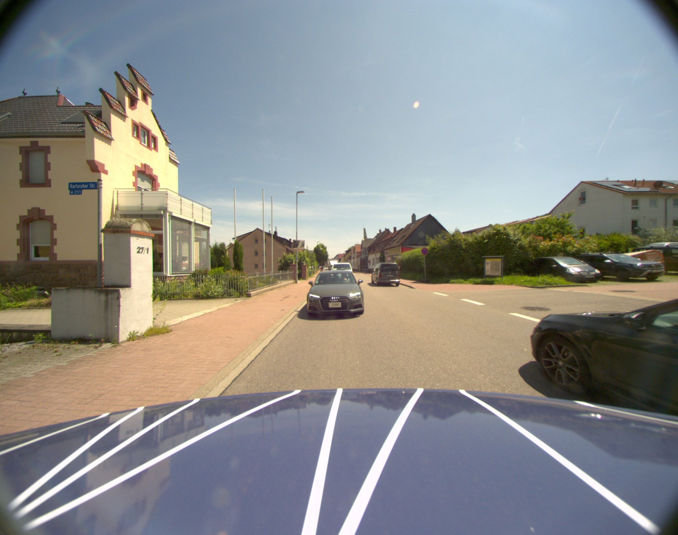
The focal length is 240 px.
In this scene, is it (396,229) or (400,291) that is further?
(396,229)

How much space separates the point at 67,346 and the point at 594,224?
5326cm

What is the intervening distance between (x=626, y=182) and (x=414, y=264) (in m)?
39.6

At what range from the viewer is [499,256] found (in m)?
17.5

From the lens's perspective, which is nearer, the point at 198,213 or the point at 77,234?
the point at 77,234

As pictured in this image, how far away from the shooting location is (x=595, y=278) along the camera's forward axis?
44.7 feet

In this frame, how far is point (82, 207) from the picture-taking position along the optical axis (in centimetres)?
1171

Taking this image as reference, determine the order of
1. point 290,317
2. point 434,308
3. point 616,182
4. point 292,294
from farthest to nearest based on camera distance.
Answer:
point 616,182
point 292,294
point 434,308
point 290,317

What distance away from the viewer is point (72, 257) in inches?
463

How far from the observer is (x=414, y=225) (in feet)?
134

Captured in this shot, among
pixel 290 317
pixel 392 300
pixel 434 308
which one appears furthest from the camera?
pixel 392 300

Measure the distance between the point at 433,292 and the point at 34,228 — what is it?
2161 centimetres

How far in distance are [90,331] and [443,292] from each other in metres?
14.5

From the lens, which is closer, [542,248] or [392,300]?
[392,300]

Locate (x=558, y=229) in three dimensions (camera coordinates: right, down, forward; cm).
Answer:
(1989, -371, 2176)

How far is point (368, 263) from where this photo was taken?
62316 millimetres

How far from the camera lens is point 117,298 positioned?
14.6ft

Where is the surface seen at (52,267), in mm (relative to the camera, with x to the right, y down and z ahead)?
(-14138, -115, 11685)

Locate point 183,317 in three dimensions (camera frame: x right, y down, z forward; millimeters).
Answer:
(-5011, 1512, 7615)

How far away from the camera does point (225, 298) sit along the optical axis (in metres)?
11.5

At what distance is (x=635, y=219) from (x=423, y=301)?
138ft

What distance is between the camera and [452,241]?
60.0ft

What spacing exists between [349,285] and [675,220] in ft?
165
